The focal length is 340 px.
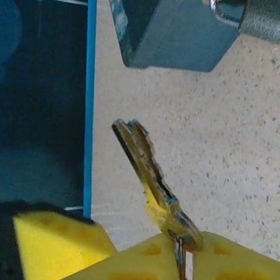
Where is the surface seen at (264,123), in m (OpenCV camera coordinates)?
(0.085, -0.011, 0.225)

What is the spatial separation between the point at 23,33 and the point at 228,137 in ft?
1.829

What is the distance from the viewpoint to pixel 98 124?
2.008 ft

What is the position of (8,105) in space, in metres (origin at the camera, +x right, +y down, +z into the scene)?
(-0.251, -0.068, 0.689)

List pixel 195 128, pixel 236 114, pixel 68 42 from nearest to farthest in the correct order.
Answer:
pixel 236 114 < pixel 195 128 < pixel 68 42

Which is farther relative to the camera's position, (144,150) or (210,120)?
(210,120)

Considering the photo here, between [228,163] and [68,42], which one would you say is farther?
[68,42]

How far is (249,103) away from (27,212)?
0.159m

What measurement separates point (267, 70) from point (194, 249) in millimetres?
175

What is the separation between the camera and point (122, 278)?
7.2cm

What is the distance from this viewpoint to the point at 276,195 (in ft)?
0.705

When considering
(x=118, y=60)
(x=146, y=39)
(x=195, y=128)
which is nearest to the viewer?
(x=146, y=39)

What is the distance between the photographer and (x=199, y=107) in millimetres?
302

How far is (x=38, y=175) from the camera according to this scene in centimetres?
71.9

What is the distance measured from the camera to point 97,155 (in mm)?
619

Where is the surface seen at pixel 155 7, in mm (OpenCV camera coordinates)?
(10, -84, 212)

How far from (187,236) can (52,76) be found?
2.224 feet

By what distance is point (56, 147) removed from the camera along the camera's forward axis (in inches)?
28.64

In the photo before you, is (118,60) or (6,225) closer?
(6,225)

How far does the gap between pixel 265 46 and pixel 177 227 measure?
182 mm

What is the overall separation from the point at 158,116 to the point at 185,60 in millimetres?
126

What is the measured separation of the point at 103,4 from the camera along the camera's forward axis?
58.7 cm

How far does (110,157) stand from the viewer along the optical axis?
54.6 cm
